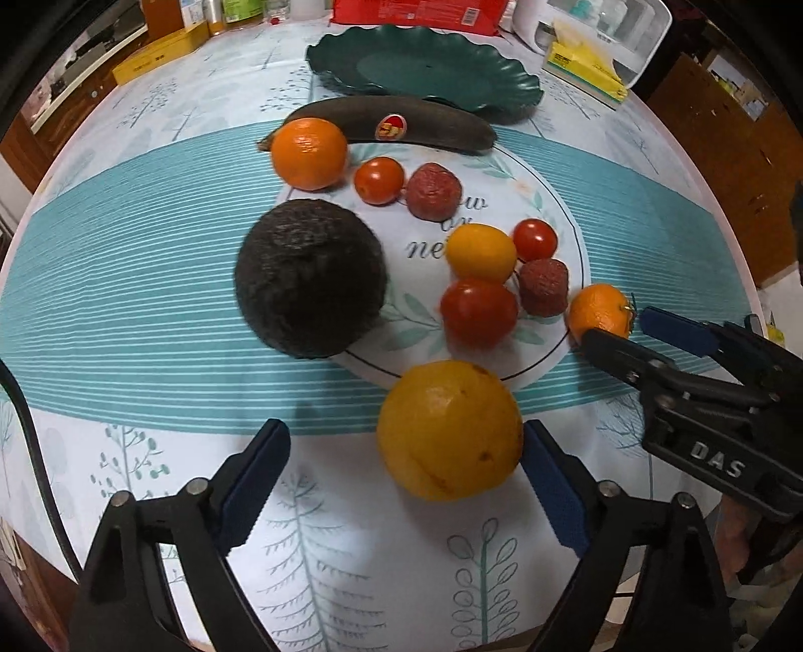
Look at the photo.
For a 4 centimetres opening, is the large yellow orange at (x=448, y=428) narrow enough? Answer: no
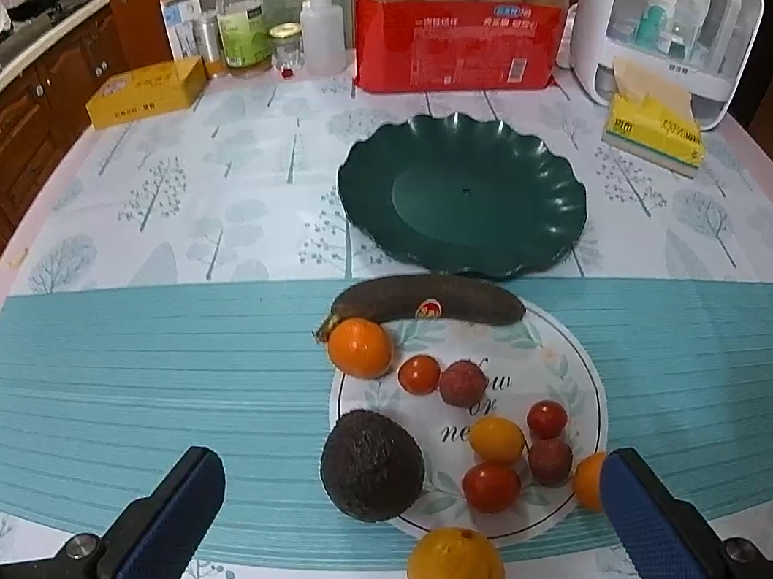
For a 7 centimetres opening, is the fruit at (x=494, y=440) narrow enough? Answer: yes
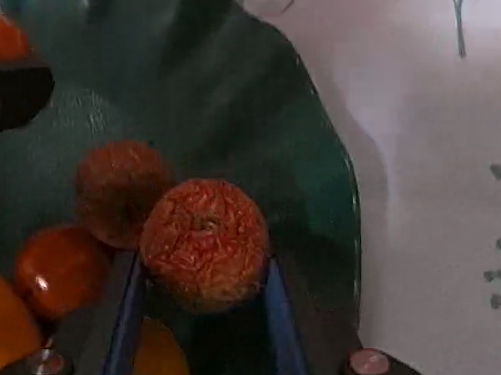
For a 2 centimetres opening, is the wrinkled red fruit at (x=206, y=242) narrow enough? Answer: no
